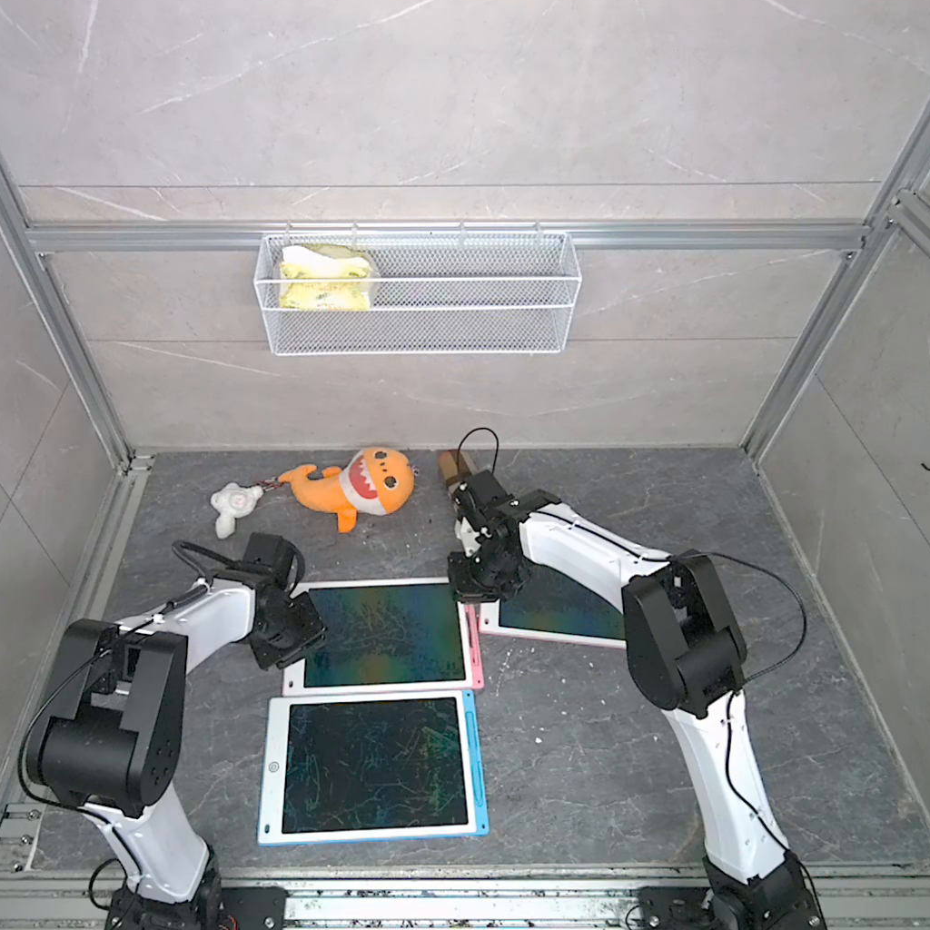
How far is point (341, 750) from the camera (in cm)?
87.6
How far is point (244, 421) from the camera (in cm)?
122.0
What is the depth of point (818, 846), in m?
0.805
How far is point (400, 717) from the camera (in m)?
0.906
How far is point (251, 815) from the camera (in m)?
0.829
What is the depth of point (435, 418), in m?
1.217
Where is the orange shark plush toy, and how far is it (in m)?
(373, 480), 1.069 m
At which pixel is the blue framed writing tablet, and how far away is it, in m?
(344, 767), 0.860 m
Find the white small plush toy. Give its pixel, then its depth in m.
(232, 503), 1.100 m
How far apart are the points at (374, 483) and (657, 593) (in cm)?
56.1
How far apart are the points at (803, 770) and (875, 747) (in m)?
0.112
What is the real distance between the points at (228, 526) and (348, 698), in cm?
36.0
